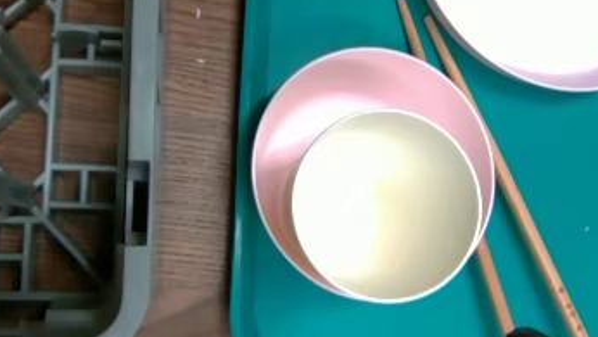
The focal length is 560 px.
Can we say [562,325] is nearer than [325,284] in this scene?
No

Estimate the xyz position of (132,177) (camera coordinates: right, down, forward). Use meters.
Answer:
(-0.058, 0.003, 0.191)

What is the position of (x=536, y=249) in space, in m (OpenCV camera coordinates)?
(0.128, 0.044, 0.325)

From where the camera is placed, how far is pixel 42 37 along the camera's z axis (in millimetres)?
281

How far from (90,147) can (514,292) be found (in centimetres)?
24.8

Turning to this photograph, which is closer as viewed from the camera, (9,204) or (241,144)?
(9,204)

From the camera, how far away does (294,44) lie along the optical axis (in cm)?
31.8

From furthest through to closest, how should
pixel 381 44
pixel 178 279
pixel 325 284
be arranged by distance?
1. pixel 381 44
2. pixel 178 279
3. pixel 325 284

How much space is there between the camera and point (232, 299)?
28.2cm

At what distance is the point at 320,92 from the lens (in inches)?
10.97

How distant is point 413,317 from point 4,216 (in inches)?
8.73

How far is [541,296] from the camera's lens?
33.9cm

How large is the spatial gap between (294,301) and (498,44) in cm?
19.1

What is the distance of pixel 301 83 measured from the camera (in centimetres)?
26.9

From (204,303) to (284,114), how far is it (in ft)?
0.35

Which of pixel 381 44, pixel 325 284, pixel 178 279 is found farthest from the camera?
pixel 381 44

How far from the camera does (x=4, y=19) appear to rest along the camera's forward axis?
271 millimetres

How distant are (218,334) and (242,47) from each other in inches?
5.99

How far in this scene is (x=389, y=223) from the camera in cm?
27.8

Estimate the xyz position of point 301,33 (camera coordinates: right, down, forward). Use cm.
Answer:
(0.1, -7.7, 31.9)

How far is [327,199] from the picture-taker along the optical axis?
0.905ft

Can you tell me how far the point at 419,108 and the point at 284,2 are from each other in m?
0.10

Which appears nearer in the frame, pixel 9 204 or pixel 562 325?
pixel 9 204
